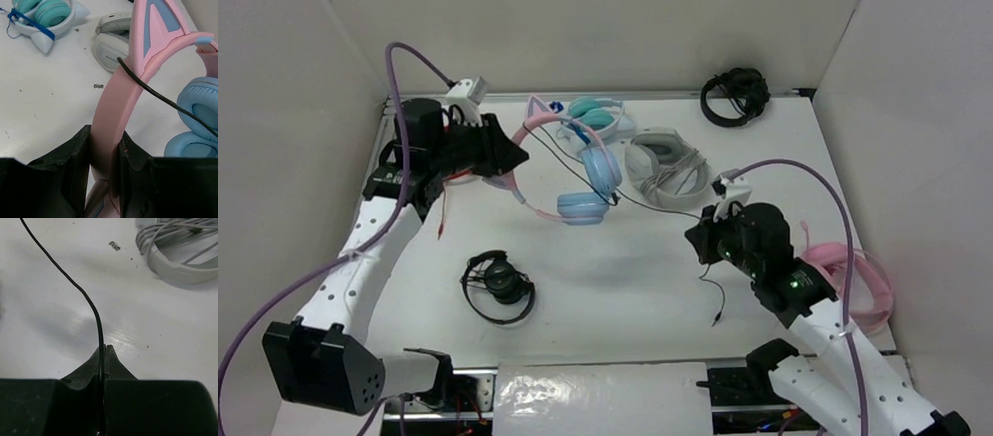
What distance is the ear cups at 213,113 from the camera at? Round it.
7 in

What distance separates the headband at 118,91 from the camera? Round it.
4 in

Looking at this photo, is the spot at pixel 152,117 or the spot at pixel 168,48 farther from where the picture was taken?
the spot at pixel 152,117

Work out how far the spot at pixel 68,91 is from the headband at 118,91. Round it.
14 in

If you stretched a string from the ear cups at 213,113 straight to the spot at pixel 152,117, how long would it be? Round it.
13 in

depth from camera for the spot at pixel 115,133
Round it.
4 in

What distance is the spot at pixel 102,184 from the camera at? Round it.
5 in

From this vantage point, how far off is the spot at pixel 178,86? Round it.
24 in

